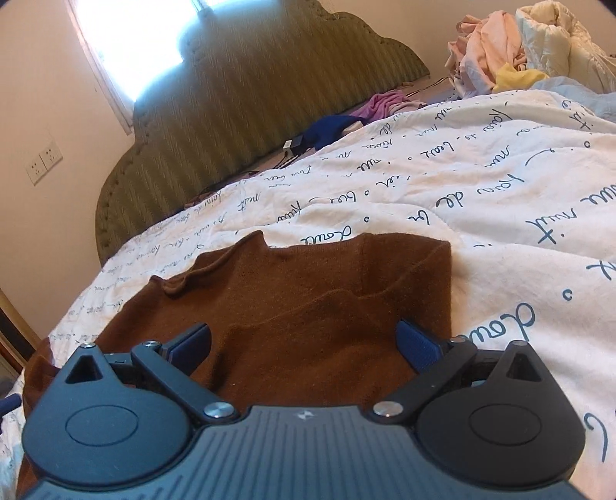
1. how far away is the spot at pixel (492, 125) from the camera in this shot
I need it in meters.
0.227
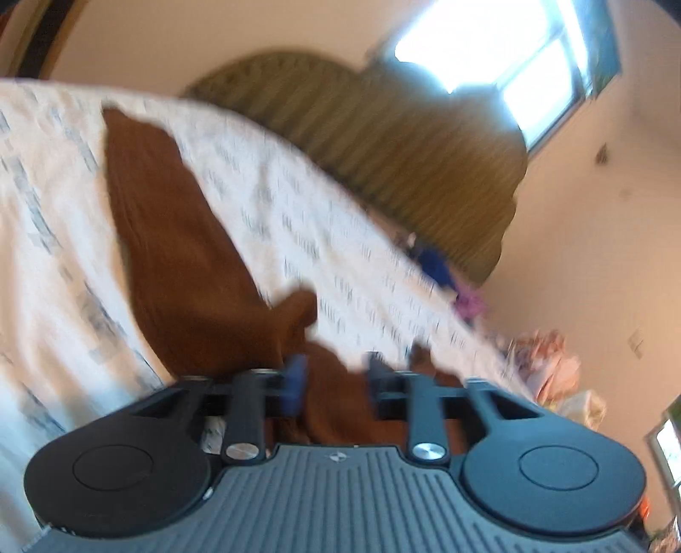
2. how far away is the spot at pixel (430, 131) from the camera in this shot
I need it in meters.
1.041
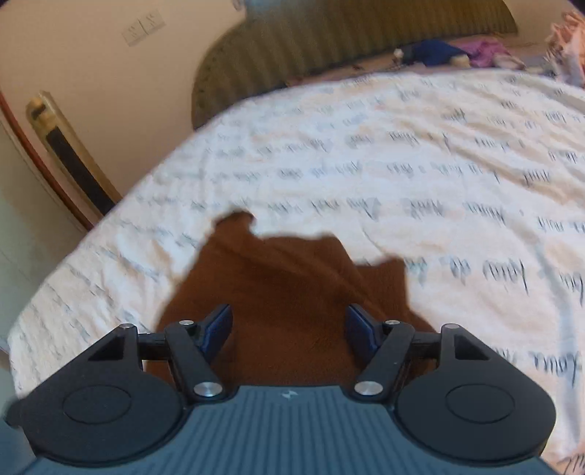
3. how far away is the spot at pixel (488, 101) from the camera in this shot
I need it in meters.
0.277
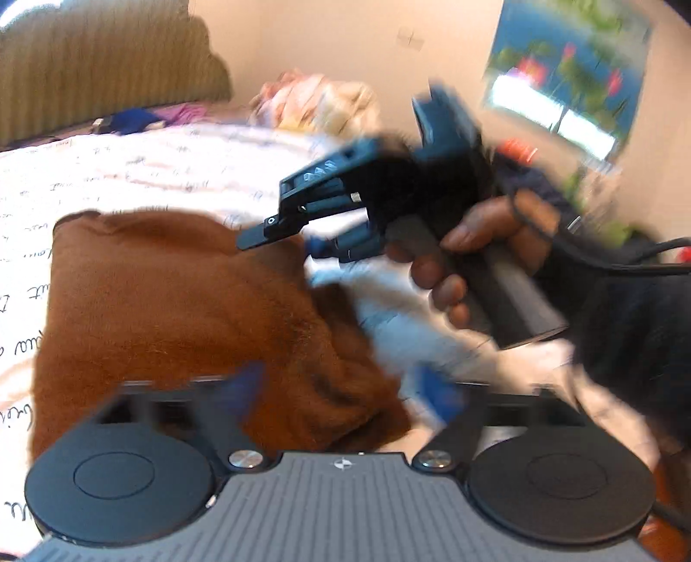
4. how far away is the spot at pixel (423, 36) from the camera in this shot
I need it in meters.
1.480
